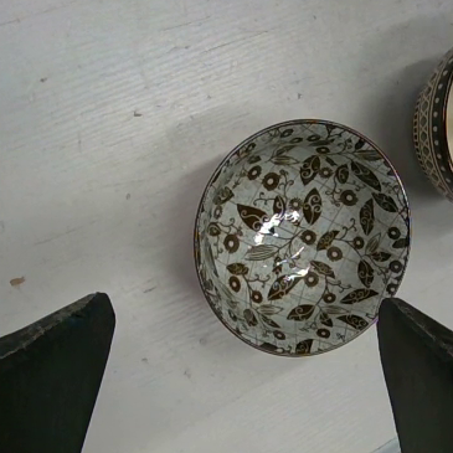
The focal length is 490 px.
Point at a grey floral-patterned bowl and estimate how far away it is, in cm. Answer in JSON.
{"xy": [303, 221], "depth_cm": 28.7}
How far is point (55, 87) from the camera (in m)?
0.24
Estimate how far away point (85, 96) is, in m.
0.25
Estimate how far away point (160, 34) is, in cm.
25.5
